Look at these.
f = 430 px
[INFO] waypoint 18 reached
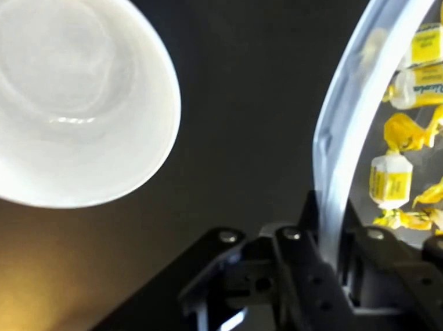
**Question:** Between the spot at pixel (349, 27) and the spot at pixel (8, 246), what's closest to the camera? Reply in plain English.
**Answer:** Between the spot at pixel (349, 27) and the spot at pixel (8, 246), the lens is nearest to the spot at pixel (349, 27).

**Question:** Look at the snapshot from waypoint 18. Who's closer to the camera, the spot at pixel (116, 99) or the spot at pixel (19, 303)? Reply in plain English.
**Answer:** Depth-wise, of the spot at pixel (116, 99) and the spot at pixel (19, 303), the nearer is the spot at pixel (116, 99).

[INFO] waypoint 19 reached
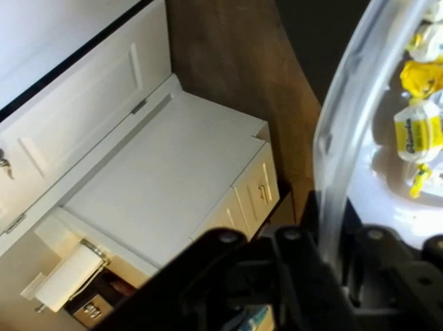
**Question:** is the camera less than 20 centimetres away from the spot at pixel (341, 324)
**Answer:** yes

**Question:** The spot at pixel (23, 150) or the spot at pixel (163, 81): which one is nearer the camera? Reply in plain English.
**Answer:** Between the spot at pixel (23, 150) and the spot at pixel (163, 81), the one closer to the camera is the spot at pixel (23, 150).

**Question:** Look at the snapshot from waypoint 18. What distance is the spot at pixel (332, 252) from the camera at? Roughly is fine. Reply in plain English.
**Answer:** The camera sees the spot at pixel (332, 252) at a depth of 14 centimetres.

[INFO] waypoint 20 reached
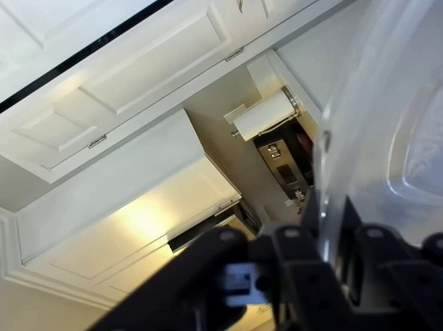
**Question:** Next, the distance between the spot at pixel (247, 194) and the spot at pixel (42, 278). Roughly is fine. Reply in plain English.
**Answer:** Between the spot at pixel (247, 194) and the spot at pixel (42, 278), the distance is 99 centimetres.

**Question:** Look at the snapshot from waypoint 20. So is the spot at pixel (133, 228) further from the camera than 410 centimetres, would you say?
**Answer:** no

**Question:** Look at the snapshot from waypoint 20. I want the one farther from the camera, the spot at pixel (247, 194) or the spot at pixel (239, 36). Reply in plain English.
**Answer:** In terms of distance to the camera, between the spot at pixel (247, 194) and the spot at pixel (239, 36) the larger belongs to the spot at pixel (247, 194).

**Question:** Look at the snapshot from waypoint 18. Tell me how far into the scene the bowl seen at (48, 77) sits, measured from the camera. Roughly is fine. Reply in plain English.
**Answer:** The camera sees the bowl seen at (48, 77) at a depth of 32 centimetres.

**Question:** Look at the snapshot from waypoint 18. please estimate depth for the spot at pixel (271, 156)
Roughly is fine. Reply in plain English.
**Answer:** The depth at the spot at pixel (271, 156) is 36 centimetres.

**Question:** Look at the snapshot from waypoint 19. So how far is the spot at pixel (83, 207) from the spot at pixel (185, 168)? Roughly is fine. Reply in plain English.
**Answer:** The spot at pixel (185, 168) lies at a distance from the spot at pixel (83, 207) of about 42 centimetres.

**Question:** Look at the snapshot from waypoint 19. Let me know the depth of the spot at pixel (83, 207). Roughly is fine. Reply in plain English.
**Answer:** The camera sees the spot at pixel (83, 207) at a depth of 167 centimetres.

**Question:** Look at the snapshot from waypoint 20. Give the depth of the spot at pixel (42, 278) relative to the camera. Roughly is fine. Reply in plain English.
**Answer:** Along the camera's viewing axis, the spot at pixel (42, 278) is 182 centimetres out.

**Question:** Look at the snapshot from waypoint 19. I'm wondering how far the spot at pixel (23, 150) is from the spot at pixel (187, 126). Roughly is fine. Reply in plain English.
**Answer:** The Euclidean distance from the spot at pixel (187, 126) to the spot at pixel (23, 150) measures 70 centimetres.

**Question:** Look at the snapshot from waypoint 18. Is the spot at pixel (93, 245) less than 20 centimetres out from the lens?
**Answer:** no

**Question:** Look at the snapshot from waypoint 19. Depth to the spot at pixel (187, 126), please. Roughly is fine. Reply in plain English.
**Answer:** The distance from the camera to the spot at pixel (187, 126) is 191 centimetres.

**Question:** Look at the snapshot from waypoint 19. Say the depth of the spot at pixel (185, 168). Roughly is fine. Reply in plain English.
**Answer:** Relative to the camera, the spot at pixel (185, 168) sits at a depth of 178 centimetres.

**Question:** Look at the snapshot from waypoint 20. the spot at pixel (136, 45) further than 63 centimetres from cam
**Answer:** yes

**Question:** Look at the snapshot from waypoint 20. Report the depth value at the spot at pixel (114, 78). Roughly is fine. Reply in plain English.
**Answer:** The spot at pixel (114, 78) lies at roughly 155 centimetres from the camera.

